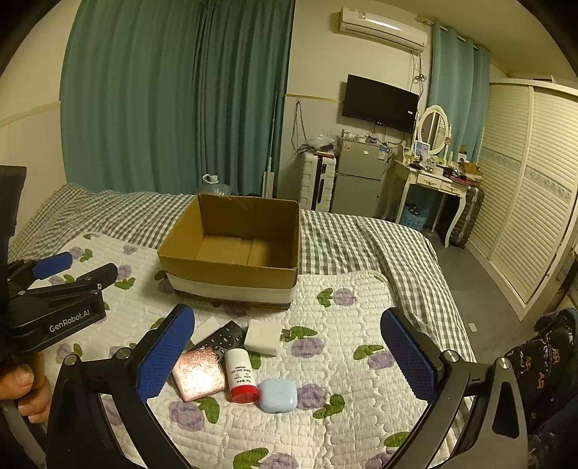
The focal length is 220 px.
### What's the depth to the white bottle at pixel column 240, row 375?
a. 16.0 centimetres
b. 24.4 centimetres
b.

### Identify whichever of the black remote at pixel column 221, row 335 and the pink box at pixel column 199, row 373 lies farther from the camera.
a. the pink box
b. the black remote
b.

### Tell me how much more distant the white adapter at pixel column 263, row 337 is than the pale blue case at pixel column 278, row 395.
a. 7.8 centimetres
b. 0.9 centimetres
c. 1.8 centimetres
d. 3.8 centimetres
a.

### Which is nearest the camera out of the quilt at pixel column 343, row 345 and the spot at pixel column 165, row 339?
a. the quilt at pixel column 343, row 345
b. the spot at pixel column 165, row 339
b.

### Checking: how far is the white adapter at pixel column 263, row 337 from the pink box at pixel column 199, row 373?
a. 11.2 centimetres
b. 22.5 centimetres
a.

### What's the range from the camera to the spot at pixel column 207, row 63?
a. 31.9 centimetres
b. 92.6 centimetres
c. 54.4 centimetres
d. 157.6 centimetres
d.

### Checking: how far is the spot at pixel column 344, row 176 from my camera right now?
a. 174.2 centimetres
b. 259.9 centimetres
a.

